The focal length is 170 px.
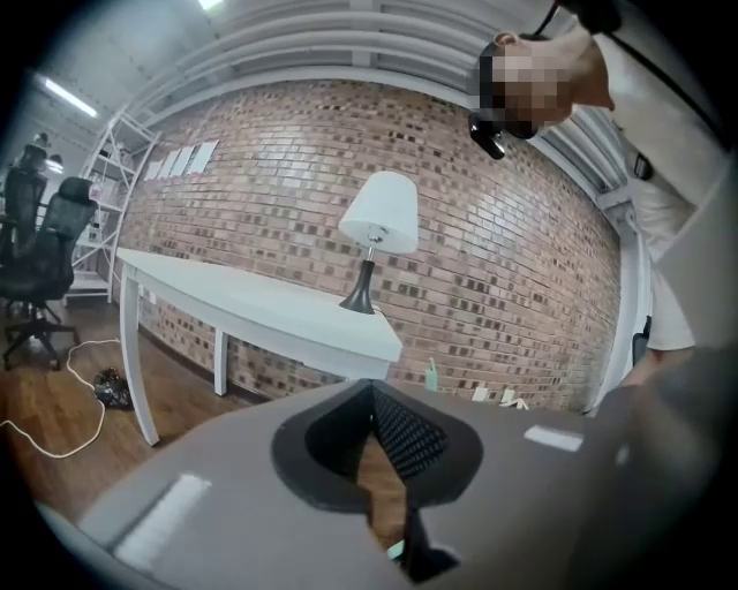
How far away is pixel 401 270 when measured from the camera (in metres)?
0.830

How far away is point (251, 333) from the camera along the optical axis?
9.30 inches

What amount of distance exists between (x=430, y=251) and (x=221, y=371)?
1.306m

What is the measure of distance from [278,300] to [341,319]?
13.5 cm

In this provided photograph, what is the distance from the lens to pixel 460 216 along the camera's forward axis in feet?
2.735

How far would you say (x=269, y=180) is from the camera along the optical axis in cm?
80.0

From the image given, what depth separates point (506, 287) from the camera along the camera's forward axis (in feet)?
2.784

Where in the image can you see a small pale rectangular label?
(552, 439)

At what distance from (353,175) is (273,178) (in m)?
0.455

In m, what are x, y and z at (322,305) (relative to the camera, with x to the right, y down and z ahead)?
(-0.103, 0.026, 0.378)

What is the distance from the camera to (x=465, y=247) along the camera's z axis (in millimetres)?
837

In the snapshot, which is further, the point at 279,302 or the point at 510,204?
the point at 510,204

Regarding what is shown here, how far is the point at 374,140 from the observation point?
0.812 meters

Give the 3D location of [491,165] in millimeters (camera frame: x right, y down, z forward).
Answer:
(807, -846, 836)

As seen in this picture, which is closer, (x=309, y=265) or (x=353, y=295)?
(x=353, y=295)

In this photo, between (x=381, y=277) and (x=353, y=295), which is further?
(x=381, y=277)

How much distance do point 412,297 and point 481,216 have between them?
63.2cm

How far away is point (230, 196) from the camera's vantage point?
79.3 centimetres
